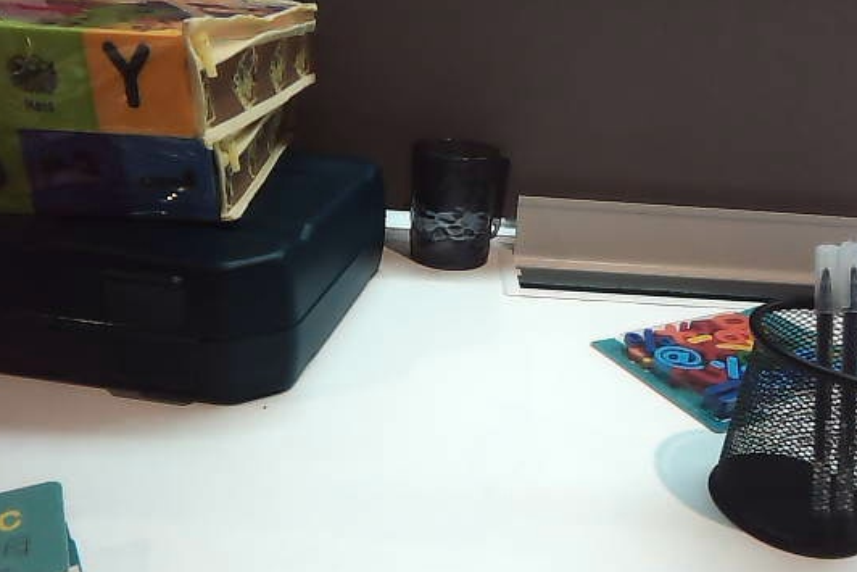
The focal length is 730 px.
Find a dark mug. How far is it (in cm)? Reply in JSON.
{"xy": [456, 203], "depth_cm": 62.7}
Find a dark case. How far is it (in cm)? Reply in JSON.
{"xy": [155, 290], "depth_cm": 39.4}
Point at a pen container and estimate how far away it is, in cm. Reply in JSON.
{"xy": [832, 427], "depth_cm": 32.9}
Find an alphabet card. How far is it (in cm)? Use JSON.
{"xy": [685, 353], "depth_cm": 51.0}
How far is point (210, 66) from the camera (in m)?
0.38
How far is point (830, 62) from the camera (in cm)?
65.3
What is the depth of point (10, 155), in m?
0.40
